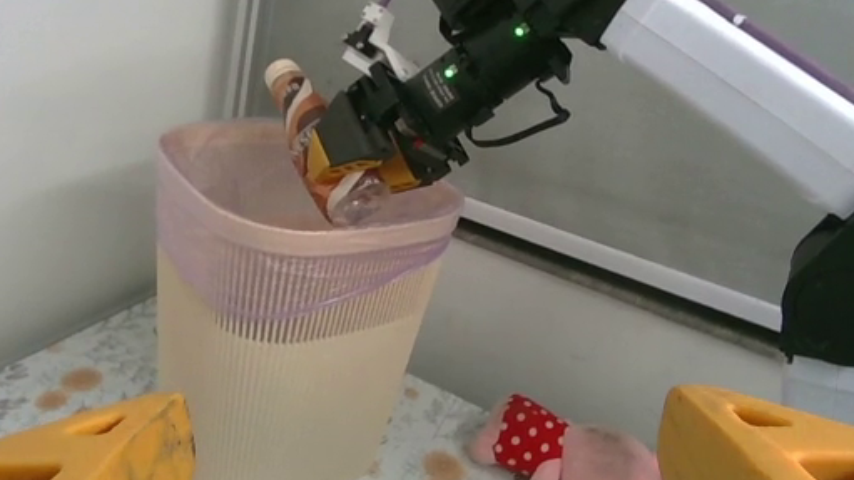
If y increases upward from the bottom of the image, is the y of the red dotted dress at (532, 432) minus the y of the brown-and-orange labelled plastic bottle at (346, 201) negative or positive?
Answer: negative
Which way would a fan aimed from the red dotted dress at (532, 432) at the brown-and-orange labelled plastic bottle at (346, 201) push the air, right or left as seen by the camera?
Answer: left
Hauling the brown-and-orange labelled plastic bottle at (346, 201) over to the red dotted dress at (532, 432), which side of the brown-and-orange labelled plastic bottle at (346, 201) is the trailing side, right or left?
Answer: left
